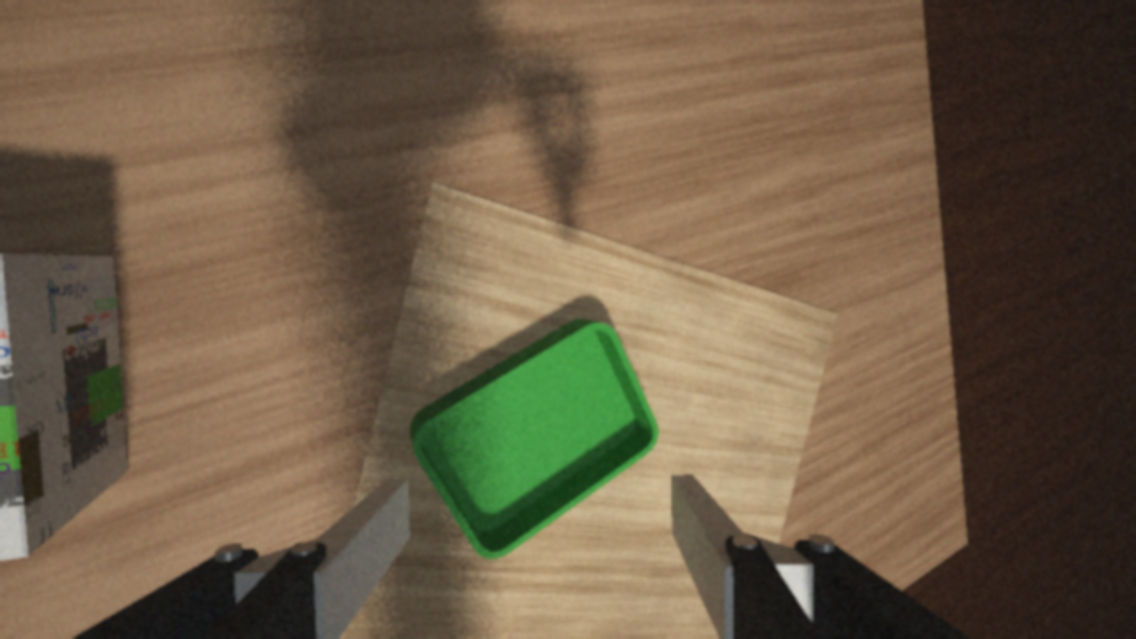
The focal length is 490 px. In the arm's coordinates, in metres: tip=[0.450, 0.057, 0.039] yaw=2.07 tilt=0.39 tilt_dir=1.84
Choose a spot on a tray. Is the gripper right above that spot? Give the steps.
Tray: at (535, 435)
Where the gripper would land: (469, 404)
Offset right in the image ≈ 0.041 m
Offset up in the image ≈ -0.031 m
Image right, in the arm's axes = (cos(yaw), sin(yaw)) = (cos(2.07), sin(2.07)) = (-0.479, 0.878)
Image up, in the arm's axes = (-sin(yaw), cos(yaw)) = (-0.878, -0.479)
Move = offset right × image right + offset up × image up = 0.041 × (-0.479, 0.878) + (-0.031) × (-0.878, -0.479) = (0.008, 0.051) m
Target = tip + move = (0.450, 0.057) + (0.008, 0.051) = (0.458, 0.108) m
Distance to move = √(0.008² + 0.051²) = 0.052 m
Lined up (within 0.02 m)? 0.052 ≥ 0.02, so no
